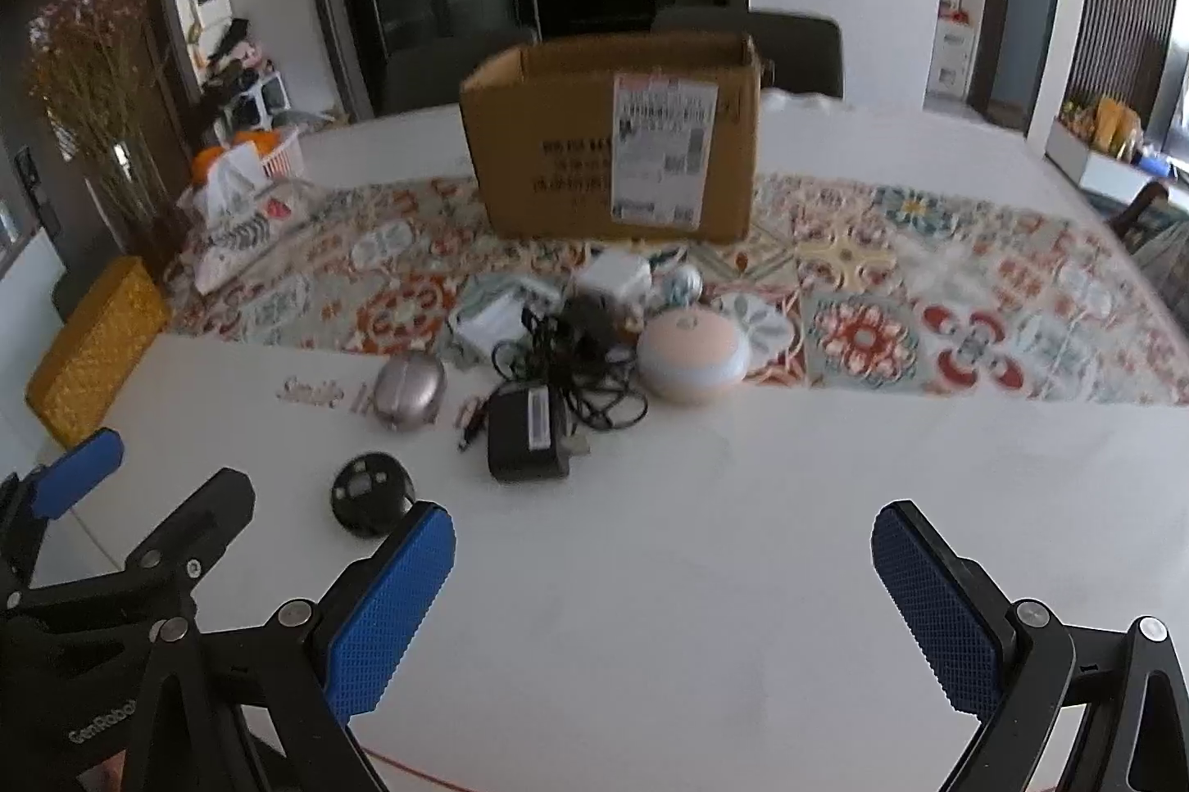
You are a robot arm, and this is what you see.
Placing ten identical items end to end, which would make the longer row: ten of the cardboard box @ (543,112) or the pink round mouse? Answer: the cardboard box
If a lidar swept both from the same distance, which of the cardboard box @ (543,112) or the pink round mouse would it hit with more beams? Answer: the cardboard box
